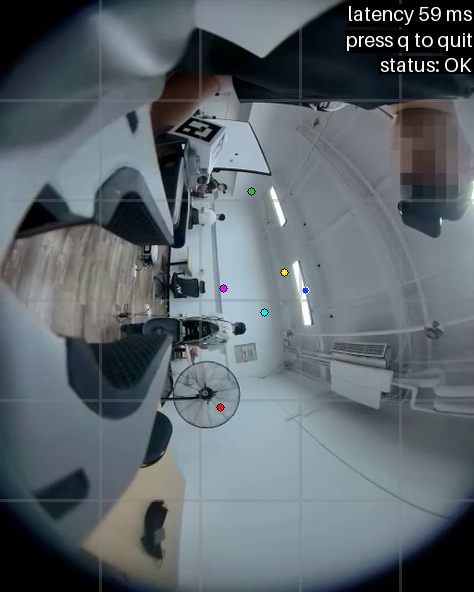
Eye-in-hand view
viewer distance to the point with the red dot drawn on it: 1.29 metres
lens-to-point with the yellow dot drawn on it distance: 3.77 metres
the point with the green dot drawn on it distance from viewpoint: 4.15 metres
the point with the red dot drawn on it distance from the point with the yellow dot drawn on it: 3.40 metres
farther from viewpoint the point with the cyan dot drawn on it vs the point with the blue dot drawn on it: the point with the cyan dot drawn on it
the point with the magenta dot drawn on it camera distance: 3.78 metres
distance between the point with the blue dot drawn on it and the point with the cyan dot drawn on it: 1.63 metres
